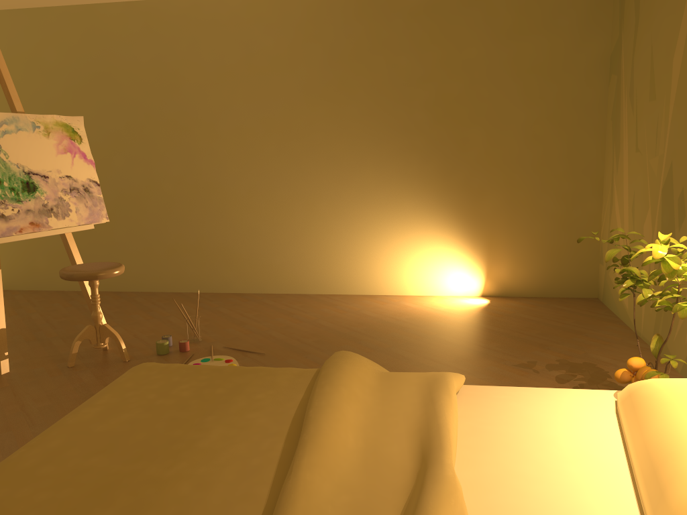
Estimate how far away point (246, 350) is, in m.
3.573
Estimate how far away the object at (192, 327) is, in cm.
377.7
